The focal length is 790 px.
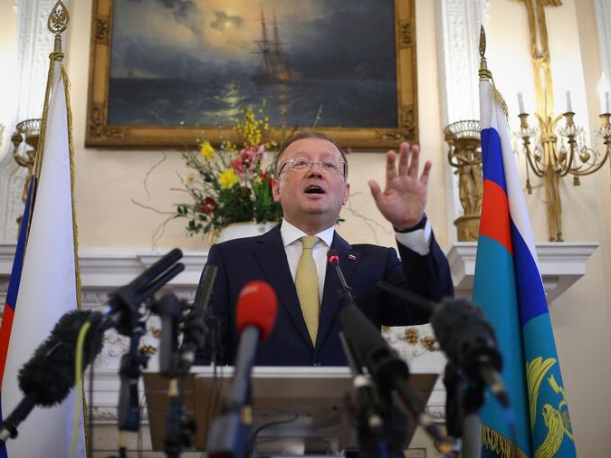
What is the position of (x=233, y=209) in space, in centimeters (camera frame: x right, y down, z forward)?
(-38, -10, 420)

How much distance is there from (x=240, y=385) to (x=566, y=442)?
1990 millimetres

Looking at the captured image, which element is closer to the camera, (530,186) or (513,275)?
(513,275)

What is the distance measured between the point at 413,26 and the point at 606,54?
1234mm

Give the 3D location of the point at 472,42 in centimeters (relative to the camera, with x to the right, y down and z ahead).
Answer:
(107, -119, 502)

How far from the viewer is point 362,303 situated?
258 centimetres

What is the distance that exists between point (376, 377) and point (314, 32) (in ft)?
12.7

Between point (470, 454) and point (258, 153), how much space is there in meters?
2.92

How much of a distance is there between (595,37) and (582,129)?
86 centimetres

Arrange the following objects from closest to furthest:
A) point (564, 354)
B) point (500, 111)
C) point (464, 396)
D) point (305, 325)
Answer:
point (464, 396) → point (305, 325) → point (500, 111) → point (564, 354)

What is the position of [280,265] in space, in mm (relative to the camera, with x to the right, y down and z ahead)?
(-85, 123, 2639)

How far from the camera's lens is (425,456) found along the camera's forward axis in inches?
163

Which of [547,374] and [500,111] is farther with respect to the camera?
[500,111]

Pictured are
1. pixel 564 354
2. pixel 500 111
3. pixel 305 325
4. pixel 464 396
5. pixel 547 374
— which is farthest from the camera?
pixel 564 354

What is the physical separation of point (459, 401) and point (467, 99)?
356 cm

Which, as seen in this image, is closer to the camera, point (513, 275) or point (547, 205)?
point (513, 275)

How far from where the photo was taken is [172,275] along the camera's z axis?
1885 mm

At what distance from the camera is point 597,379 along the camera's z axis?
4394 millimetres

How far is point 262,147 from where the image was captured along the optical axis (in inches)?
167

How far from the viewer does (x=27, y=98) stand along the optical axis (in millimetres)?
4774

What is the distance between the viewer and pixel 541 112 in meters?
4.88

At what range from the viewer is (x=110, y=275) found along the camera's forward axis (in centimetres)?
425

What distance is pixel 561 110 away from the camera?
487 cm
